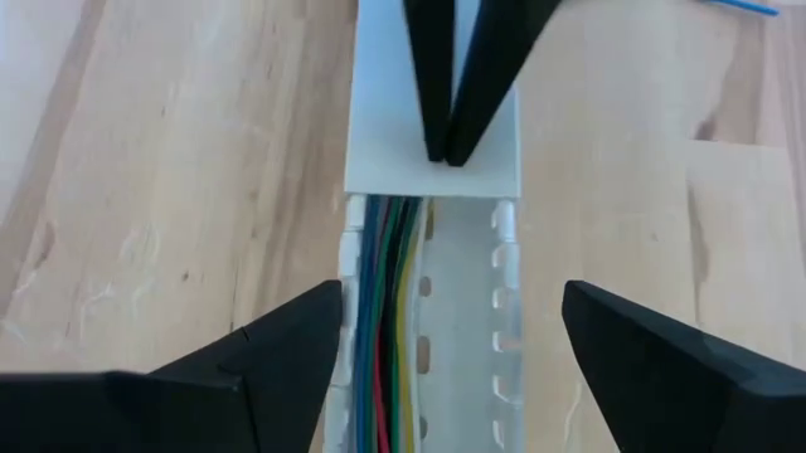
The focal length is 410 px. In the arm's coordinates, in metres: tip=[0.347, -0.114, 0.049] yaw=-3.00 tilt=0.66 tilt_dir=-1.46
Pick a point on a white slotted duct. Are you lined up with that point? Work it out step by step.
White slotted duct: pixel (474, 313)
Going straight down, the gripper lands at: (431, 319)
Error right in the picture ≈ 0.017 m
Error up in the picture ≈ 0.003 m
Picture right, in the arm's axes = (cos(yaw), sin(yaw)) = (cos(-3.00), sin(-3.00)) = (-0.990, -0.141)
Picture up, in the arm's axes = (-sin(yaw), cos(yaw)) = (0.141, -0.990)
Move = error right × picture right + error up × picture up = 0.017 × (-0.990, -0.141) + 0.003 × (0.141, -0.990) = (-0.016, -0.005) m
Goal = tip + move = (0.347, -0.114) + (-0.016, -0.005) = (0.331, -0.119) m
Length of the move = √((-0.016)² + (-0.005)²) = 0.017 m
Lined up (within 0.02 m)? 0.017 < 0.02, so yes
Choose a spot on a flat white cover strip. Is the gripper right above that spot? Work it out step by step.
Flat white cover strip: pixel (385, 136)
Going straight down, the gripper lands at: (431, 319)
Error right in the picture ≈ -0.017 m
Error up in the picture ≈ 0.053 m
Picture right, in the arm's axes = (cos(yaw), sin(yaw)) = (cos(-3.00), sin(-3.00)) = (-0.990, -0.141)
Picture up, in the arm's axes = (-sin(yaw), cos(yaw)) = (0.141, -0.990)
Move = error right × picture right + error up × picture up = -0.017 × (-0.990, -0.141) + 0.053 × (0.141, -0.990) = (0.024, -0.050) m
Goal = tip + move = (0.347, -0.114) + (0.024, -0.050) = (0.371, -0.164) m
Length of the move = √(0.024² + (-0.050)²) = 0.055 m
Lined up (within 0.02 m)? 0.055 ≥ 0.02, so no
